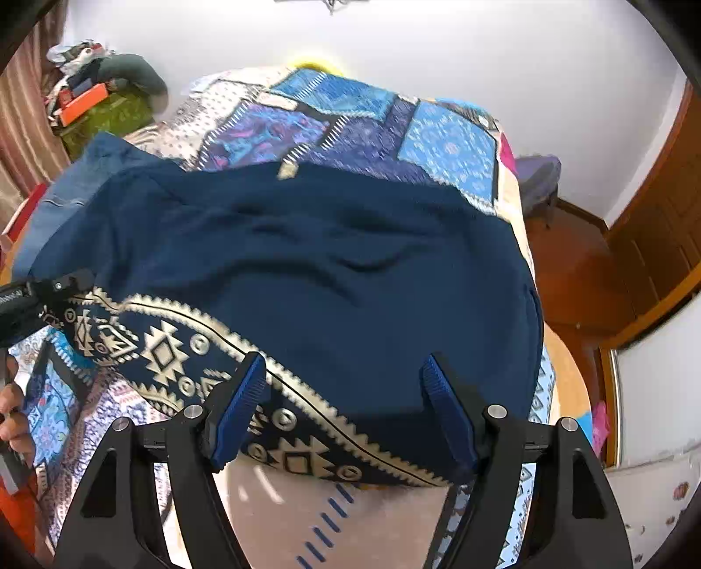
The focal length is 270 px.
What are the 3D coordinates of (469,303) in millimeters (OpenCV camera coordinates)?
(76, 8, 148)

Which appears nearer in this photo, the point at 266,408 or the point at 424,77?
the point at 266,408

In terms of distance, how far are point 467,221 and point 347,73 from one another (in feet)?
4.10

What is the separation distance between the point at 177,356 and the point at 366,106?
52.3 centimetres

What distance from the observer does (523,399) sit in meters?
0.12

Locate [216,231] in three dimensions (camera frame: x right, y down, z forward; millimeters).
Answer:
(-92, -43, 180)

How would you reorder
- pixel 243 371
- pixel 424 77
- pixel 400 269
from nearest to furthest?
1. pixel 243 371
2. pixel 400 269
3. pixel 424 77

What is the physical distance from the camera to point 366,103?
444mm

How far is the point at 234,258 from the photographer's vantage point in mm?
164

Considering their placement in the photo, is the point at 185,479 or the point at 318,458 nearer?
the point at 185,479

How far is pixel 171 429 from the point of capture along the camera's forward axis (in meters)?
0.06

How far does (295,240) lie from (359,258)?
44 millimetres

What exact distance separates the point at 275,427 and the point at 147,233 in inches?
7.22

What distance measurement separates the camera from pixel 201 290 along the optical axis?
157 millimetres

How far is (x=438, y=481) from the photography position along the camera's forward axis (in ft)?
0.39

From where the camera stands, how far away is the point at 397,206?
18.6 centimetres

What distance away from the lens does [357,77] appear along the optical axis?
3.203ft

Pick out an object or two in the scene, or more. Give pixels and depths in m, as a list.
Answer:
- patchwork quilt (351, 118): 0.434 m
- bed (359, 147): 0.420 m
